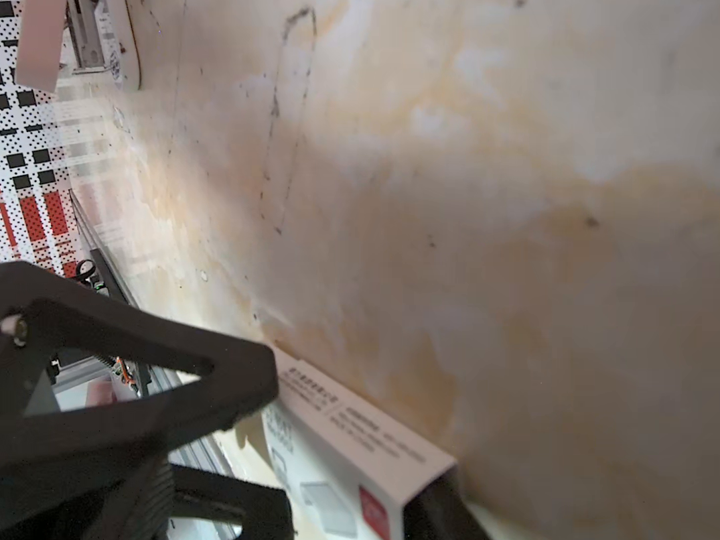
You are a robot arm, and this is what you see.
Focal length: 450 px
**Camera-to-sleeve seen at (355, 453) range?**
About 9.4 centimetres from the camera.

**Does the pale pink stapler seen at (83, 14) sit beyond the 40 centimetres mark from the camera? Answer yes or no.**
no

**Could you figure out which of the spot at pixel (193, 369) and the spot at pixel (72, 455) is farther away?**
The farther one is the spot at pixel (193, 369).

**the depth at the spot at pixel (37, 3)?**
Close to 15.6 centimetres.

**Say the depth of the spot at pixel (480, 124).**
It's roughly 6.6 centimetres from the lens.

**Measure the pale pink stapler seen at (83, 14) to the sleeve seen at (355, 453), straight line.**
I get 19.5 centimetres.

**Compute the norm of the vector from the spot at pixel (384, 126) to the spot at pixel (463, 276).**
It's about 2.7 centimetres.

